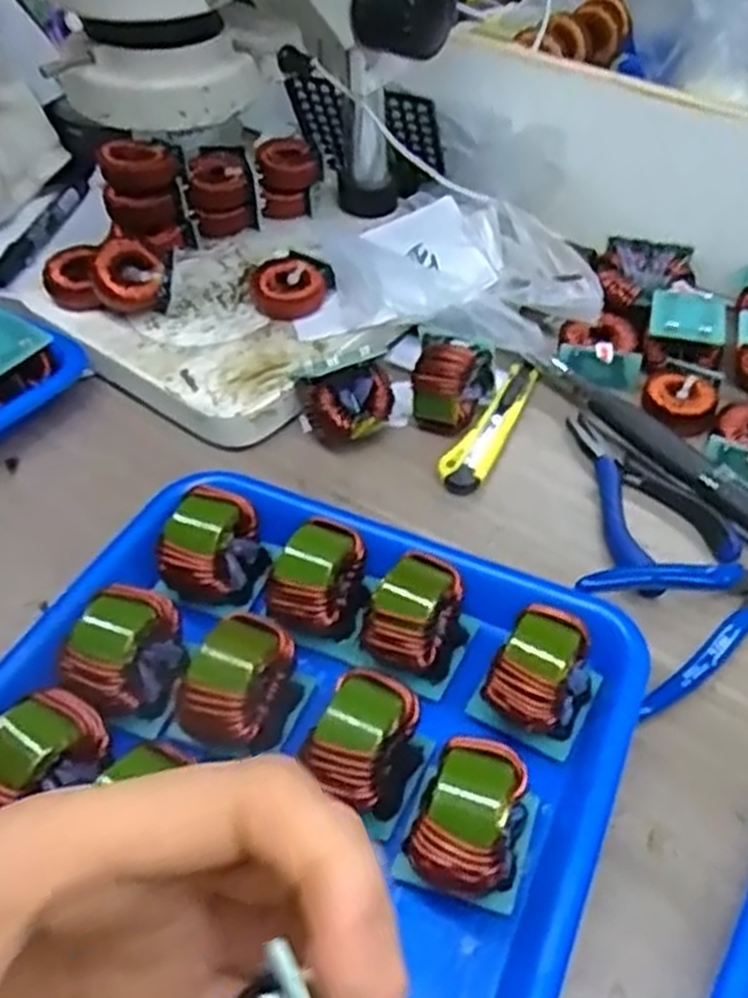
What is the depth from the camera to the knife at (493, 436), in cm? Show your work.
Edge pixels: (536, 371), (446, 489)
Physical size across the line of sight ≈ 8.7 cm
Size in the image = sqrt((536 - 446)^2 + (489 - 371)^2) = 148 px
Focal length ≈ 860 px
Distance from the camera = focal length * physical size / size in the image = 860 * 8.7 / 148 = 50.6 cm
